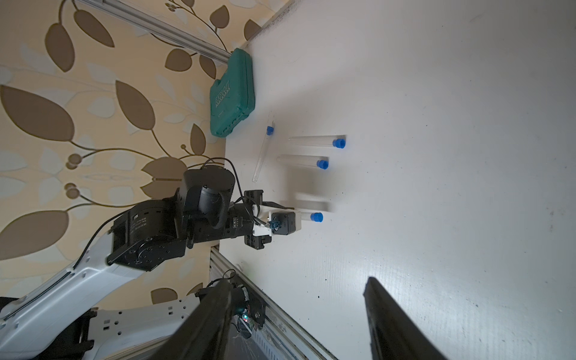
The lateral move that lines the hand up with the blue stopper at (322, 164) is 5.4 centimetres right.
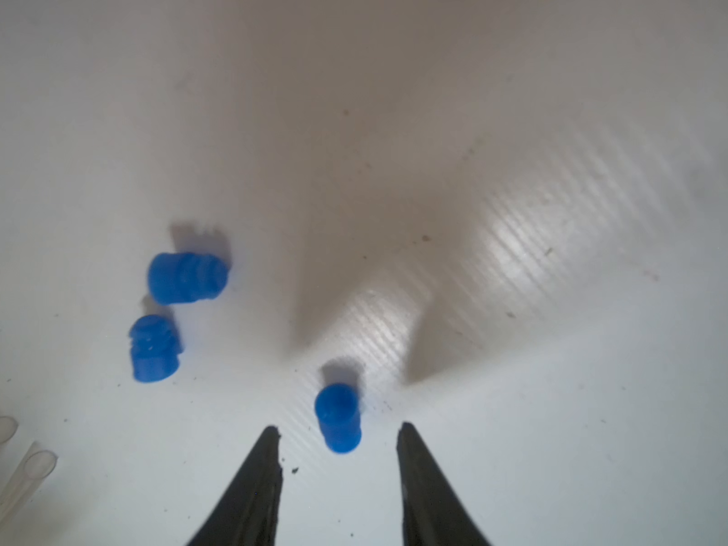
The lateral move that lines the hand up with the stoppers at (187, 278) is 4.6 centimetres left.
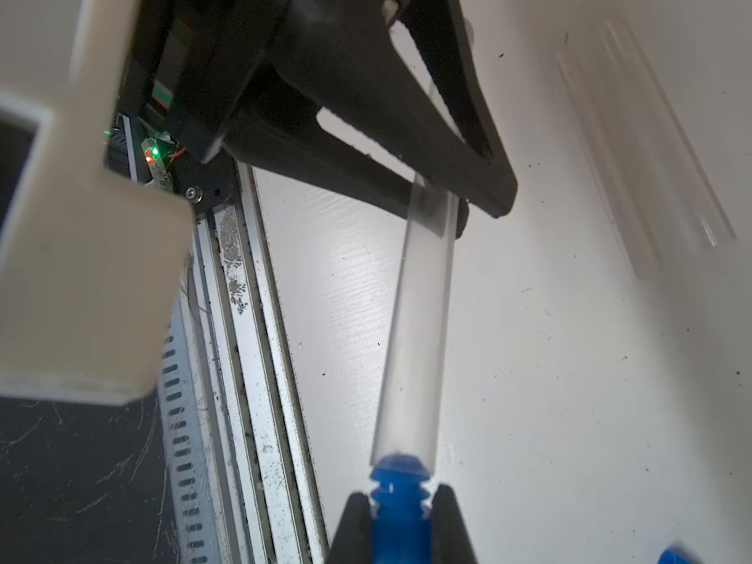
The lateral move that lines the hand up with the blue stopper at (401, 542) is 0.2 centimetres right.
